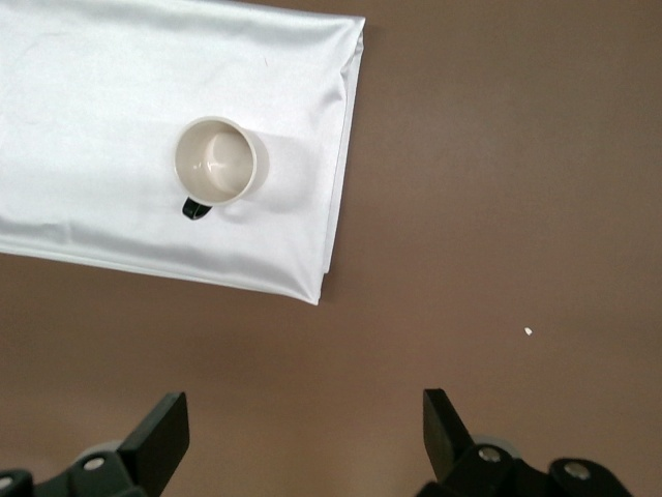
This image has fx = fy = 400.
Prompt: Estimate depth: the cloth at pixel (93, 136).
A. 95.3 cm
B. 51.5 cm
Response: B. 51.5 cm

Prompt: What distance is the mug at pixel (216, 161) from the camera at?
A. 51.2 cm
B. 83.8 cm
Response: A. 51.2 cm

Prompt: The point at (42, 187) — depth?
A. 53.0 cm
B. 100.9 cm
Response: A. 53.0 cm

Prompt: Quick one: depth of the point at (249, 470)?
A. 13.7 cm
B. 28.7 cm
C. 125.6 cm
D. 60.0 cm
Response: D. 60.0 cm

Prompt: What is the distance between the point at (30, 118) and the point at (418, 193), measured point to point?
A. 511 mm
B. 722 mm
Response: A. 511 mm

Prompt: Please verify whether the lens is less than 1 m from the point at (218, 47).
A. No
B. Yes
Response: B. Yes

